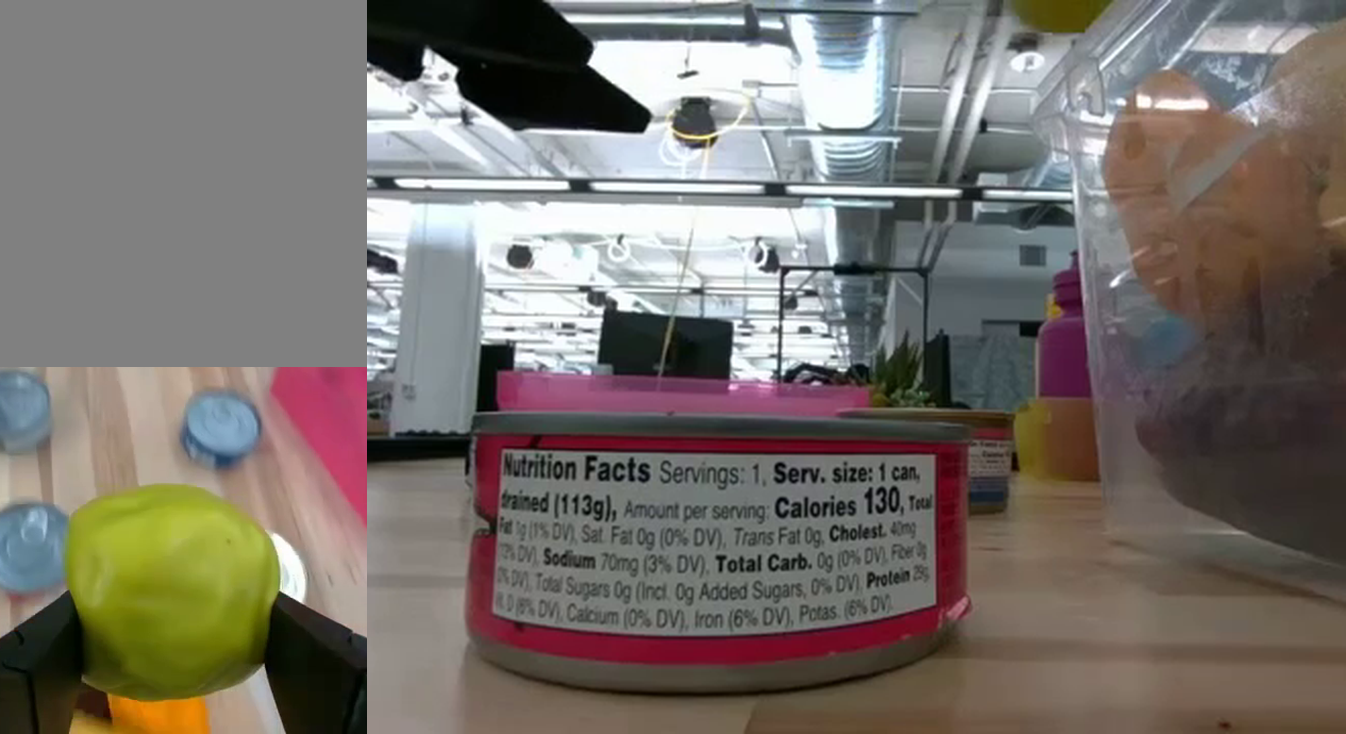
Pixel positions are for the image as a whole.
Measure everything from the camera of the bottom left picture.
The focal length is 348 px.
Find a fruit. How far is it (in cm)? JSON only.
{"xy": [169, 604], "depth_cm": 8.0}
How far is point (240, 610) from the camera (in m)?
0.083
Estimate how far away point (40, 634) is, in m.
0.073
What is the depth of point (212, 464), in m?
0.376
